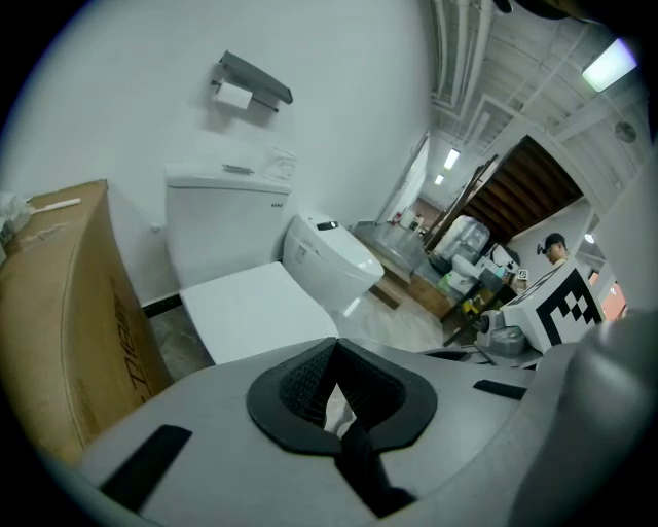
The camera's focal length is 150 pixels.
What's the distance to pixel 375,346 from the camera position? 96 millimeters.
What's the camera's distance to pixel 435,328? 1526 millimeters.
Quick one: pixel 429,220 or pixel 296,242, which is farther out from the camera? Pixel 429,220.
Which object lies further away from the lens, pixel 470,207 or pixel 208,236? Pixel 470,207.
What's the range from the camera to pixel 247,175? 364 millimeters.
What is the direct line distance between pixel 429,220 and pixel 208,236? 5397 millimeters.
